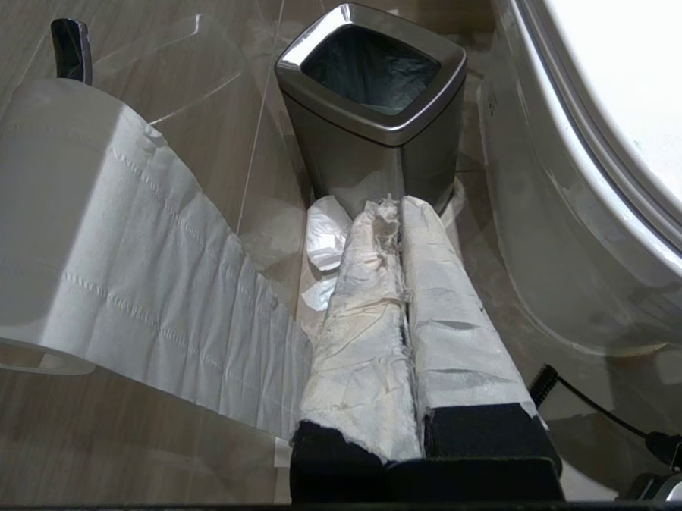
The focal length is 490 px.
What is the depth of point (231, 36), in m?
0.552
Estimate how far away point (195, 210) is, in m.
0.253
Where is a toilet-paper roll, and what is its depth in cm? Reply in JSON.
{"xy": [88, 269], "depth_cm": 17.3}
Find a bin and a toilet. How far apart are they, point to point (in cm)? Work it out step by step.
Bin: pixel (371, 72), depth ≈ 73.4 cm
Toilet: pixel (654, 95), depth ≈ 35.9 cm
Difference across the image ≈ 24.2 cm
Depth difference = 73.4 − 35.9 = 37.5 cm
Distance = √(difference across the image² + depth difference²) = √(24.2² + 37.5²) = 44.6 cm
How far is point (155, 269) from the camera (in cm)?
21.6
